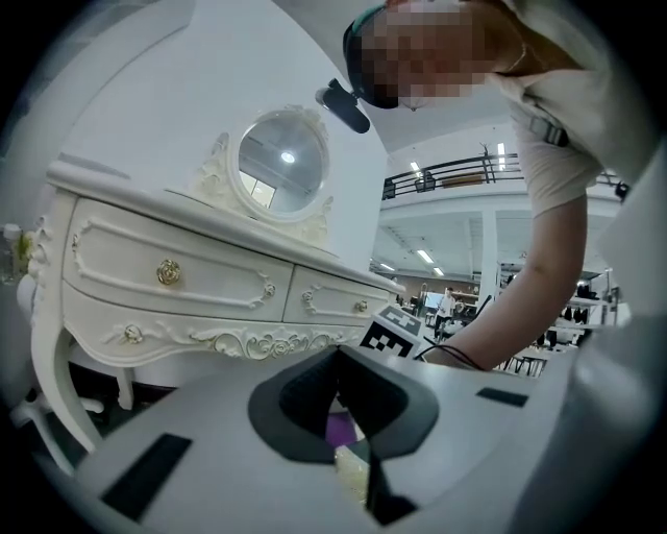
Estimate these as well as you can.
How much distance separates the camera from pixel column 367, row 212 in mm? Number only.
1095
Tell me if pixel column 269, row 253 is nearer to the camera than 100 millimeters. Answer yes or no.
No
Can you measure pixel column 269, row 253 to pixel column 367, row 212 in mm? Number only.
985
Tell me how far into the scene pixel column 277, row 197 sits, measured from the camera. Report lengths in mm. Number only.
676
